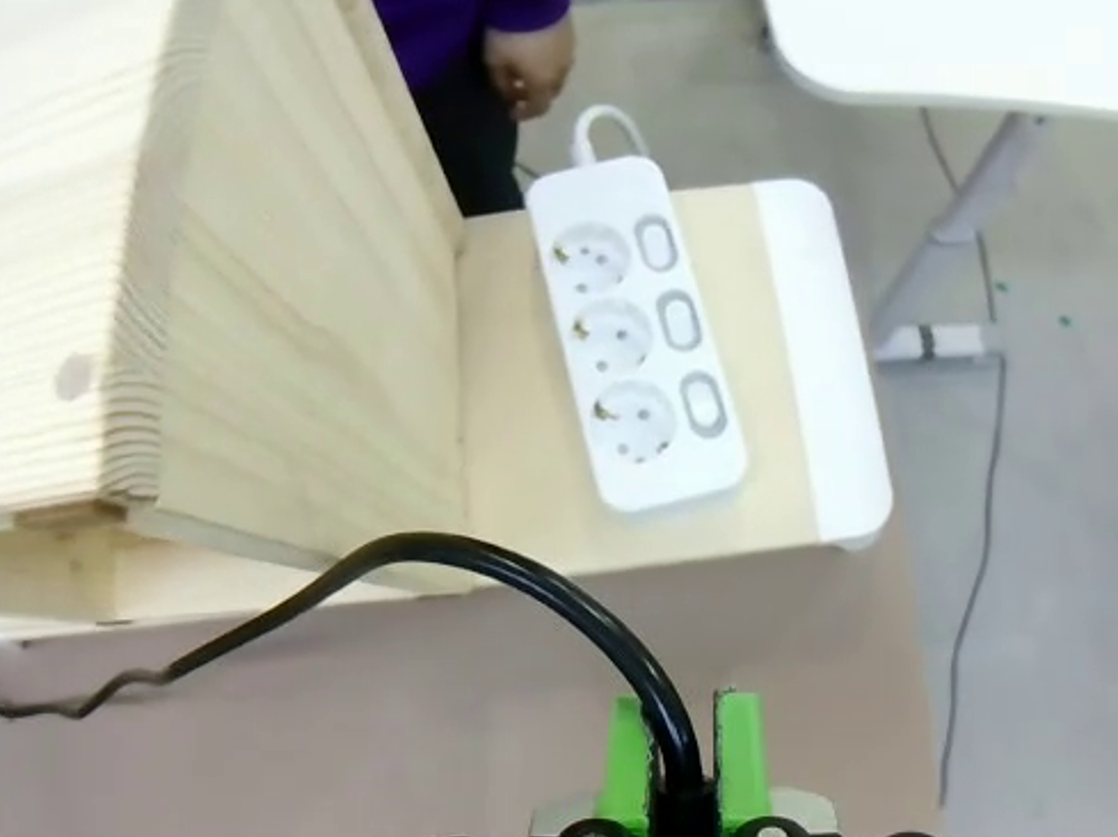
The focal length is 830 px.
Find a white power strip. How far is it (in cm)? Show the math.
Pixel: (650, 389)
Opposite edges: (563, 351), (704, 313)
Span in pixels = √((704 - 563)² + (351 - 313)²) = 146 px
Actual span ≈ 6.8 cm
Depth = focal length × actual span / span in pixels = 830 × 6.8 / 146 = 38.7 cm
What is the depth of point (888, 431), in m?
1.410
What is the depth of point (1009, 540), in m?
1.378
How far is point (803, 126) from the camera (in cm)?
150.1
